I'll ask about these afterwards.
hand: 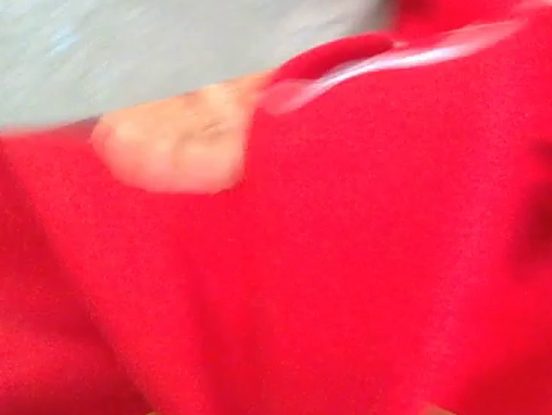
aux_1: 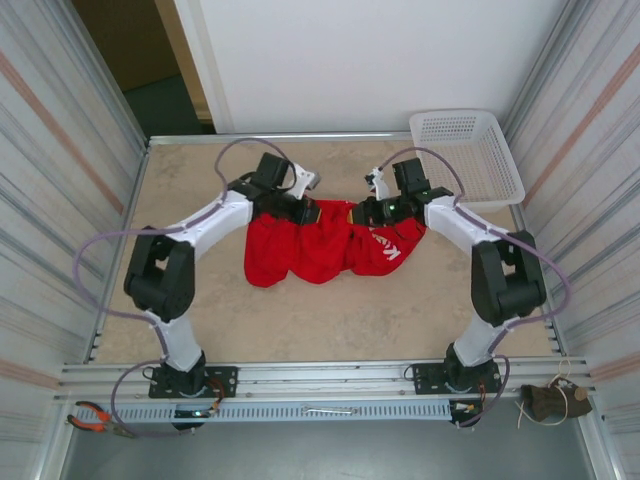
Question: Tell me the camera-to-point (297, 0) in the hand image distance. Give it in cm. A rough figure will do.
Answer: 26 cm

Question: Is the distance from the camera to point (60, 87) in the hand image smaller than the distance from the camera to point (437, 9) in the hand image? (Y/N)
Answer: Y

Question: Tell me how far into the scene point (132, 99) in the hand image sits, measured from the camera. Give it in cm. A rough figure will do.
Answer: 22 cm

